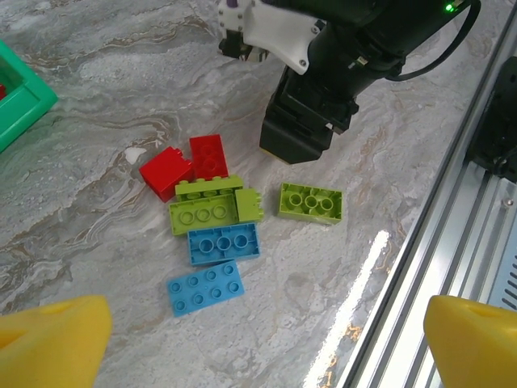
> Say the depth of the green plastic bin. (in inches)
11.7 inches
> Tell me how wide the studs-up blue lego at pixel (203,288) is. (in inches)
1.2 inches
